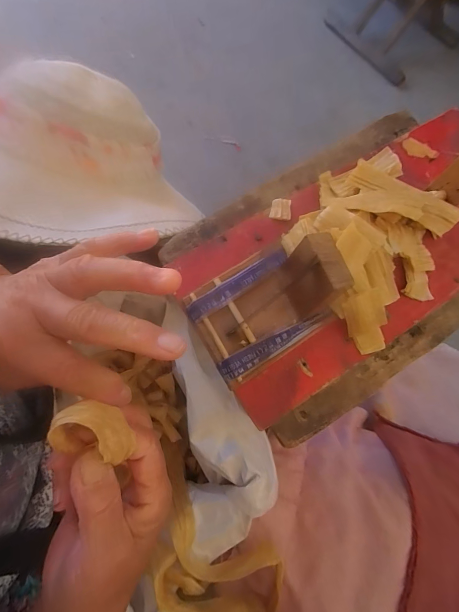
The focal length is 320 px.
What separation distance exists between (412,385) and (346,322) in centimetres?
50.8

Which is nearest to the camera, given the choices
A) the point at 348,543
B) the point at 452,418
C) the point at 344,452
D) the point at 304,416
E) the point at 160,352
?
the point at 160,352

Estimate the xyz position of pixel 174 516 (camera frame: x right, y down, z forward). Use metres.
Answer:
(-0.062, 0.237, 0.364)

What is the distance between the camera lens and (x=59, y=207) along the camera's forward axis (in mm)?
310

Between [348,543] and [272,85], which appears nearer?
[348,543]

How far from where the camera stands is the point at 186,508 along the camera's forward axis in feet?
1.218

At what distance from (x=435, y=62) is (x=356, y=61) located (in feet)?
0.907

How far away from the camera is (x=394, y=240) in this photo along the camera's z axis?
29.0 centimetres

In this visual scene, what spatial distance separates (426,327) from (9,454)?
0.384 m

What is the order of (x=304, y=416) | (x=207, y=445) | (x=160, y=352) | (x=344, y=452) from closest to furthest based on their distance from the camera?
(x=160, y=352) → (x=304, y=416) → (x=207, y=445) → (x=344, y=452)

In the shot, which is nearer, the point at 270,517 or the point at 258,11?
the point at 270,517

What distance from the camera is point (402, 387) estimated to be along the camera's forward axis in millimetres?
675

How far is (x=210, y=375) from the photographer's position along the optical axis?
1.135ft

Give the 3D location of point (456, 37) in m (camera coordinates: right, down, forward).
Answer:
(0.708, -0.839, 1.010)

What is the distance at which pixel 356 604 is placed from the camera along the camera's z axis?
37.6 centimetres

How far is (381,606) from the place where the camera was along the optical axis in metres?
0.374

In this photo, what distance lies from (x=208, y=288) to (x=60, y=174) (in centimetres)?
19.0

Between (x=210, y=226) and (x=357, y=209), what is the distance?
13.9cm

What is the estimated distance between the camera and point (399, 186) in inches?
12.03

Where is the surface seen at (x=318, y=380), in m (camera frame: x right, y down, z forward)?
(0.077, 0.065, 0.279)

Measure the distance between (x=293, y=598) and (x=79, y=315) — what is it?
0.453 meters

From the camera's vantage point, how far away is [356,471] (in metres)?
0.479

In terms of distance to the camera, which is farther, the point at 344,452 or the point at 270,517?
the point at 344,452
